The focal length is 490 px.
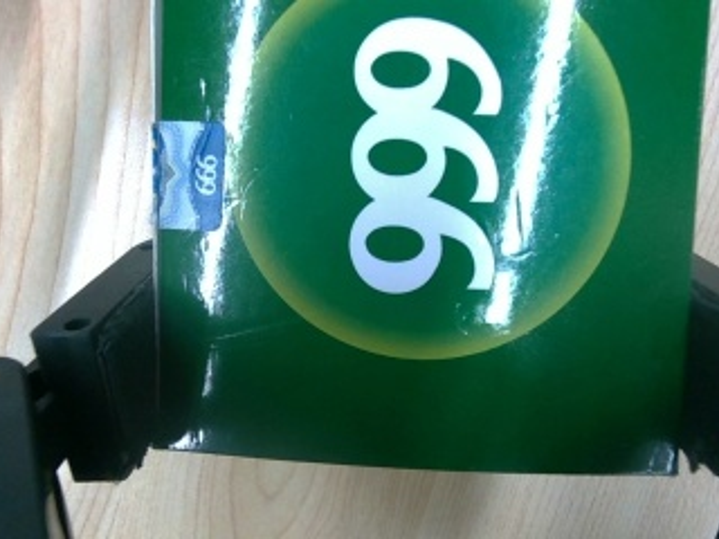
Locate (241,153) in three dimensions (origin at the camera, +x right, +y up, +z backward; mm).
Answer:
(-18, 18, -75)

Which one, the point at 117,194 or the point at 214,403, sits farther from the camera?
the point at 117,194

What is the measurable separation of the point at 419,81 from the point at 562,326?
43mm

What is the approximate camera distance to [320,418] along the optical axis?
79 mm

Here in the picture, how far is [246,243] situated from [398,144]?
0.092ft

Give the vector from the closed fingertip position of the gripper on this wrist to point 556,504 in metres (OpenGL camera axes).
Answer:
(0.047, -0.063, -0.031)

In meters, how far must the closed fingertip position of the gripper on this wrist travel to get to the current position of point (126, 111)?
0.103

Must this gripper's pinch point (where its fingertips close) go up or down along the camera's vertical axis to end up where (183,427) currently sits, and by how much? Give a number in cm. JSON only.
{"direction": "down", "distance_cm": 1.9}

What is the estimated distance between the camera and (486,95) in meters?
0.071

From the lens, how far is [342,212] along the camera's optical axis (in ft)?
0.246

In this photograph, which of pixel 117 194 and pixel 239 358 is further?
pixel 117 194

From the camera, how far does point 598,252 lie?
0.073 metres

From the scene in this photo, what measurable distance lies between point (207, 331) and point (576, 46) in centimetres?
7.1

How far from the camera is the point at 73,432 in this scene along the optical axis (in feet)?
0.232

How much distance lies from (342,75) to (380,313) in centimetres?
3.6

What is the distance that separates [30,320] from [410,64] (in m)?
0.144

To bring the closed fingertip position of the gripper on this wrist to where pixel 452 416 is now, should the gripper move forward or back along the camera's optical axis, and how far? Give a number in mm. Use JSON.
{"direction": "back", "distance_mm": 36}

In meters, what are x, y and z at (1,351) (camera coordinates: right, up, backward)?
(-0.112, -0.026, -0.154)

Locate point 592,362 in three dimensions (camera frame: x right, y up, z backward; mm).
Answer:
(36, -15, -75)

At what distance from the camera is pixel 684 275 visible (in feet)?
0.239

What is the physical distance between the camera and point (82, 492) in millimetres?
155

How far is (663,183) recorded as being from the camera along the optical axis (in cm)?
7.1

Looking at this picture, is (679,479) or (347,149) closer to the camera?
(347,149)

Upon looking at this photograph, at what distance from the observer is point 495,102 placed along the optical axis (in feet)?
0.234
